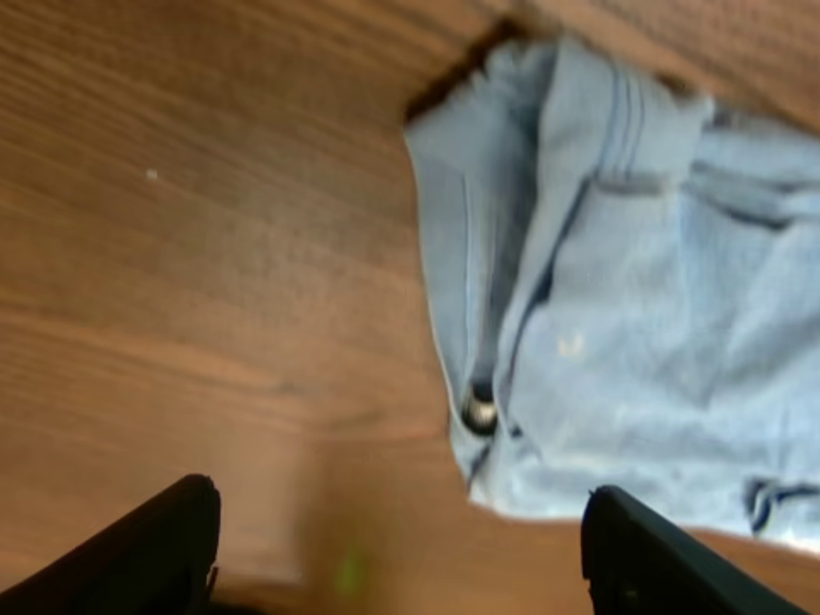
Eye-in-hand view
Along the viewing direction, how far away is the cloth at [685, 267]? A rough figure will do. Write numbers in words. Sixteen centimetres
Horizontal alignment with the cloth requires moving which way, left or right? Right
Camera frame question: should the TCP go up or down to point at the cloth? Up
